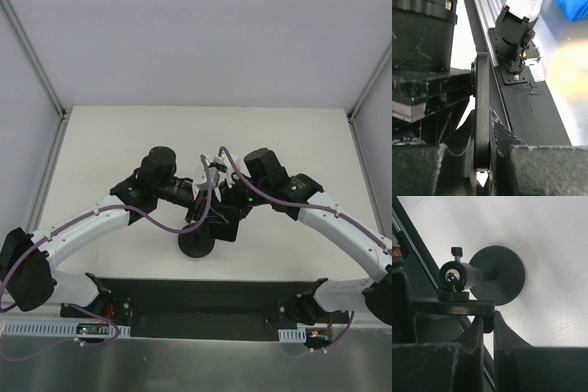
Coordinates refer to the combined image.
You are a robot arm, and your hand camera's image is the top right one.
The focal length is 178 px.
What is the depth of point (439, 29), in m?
0.103
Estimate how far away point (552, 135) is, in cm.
40.7
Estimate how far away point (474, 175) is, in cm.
8.4
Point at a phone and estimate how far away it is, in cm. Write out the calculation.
Position in the image: (480, 99)
Endpoints: (481, 172), (483, 52)
Apparent size = sqrt((483 - 481)^2 + (172 - 52)^2) = 120 px
True size: about 7.5 cm
Distance = focal length * true size / apparent size = 178 * 7.5 / 120 = 11.1 cm
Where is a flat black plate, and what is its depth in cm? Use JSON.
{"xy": [437, 83], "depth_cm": 9.3}
